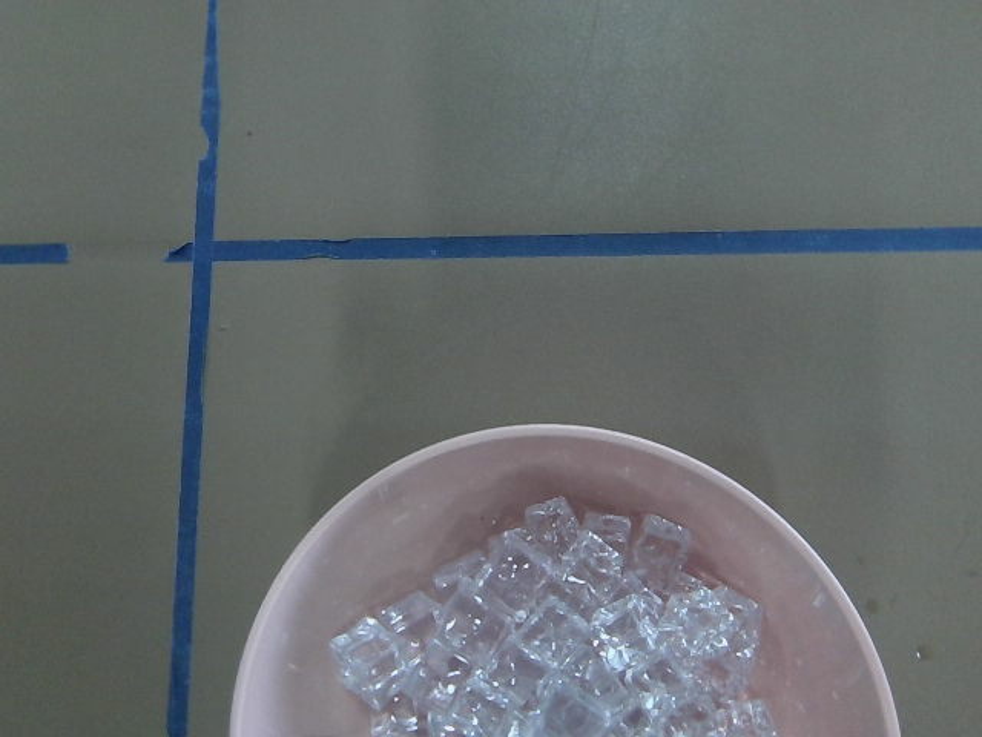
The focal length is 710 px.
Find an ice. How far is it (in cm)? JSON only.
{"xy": [660, 551], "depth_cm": 27.5}
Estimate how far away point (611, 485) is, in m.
0.262
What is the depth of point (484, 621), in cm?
27.3
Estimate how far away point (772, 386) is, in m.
0.310
